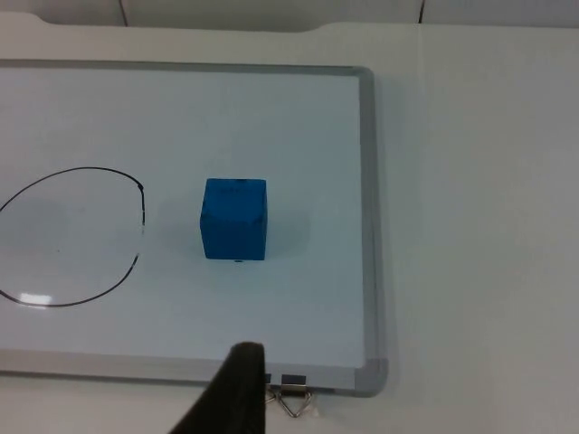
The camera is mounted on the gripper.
The span of the blue cube seen at (233, 212) from edge to edge is 5.3 cm.
Going straight from the metal binder clip seen at (292, 383) to the blue cube seen at (233, 212) covers 13.6 cm.
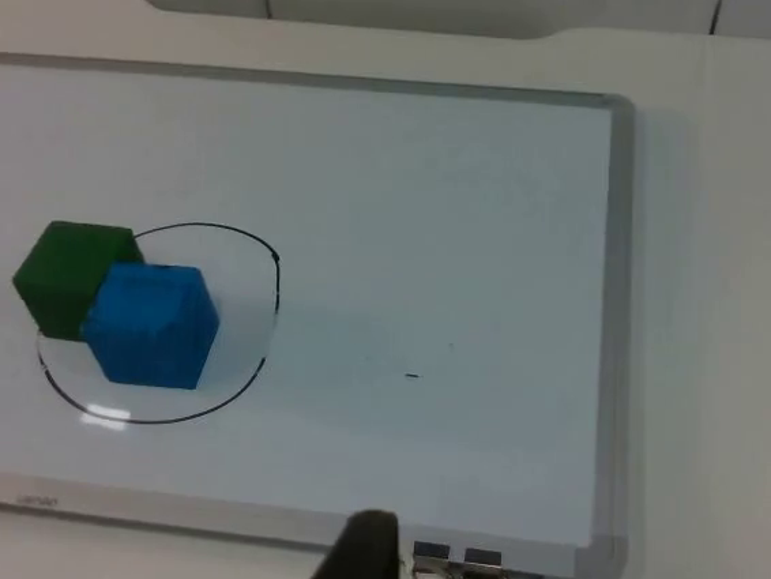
Going straight from the green cube seen at (59, 279) to the blue cube seen at (150, 327) covers 6.9 cm.
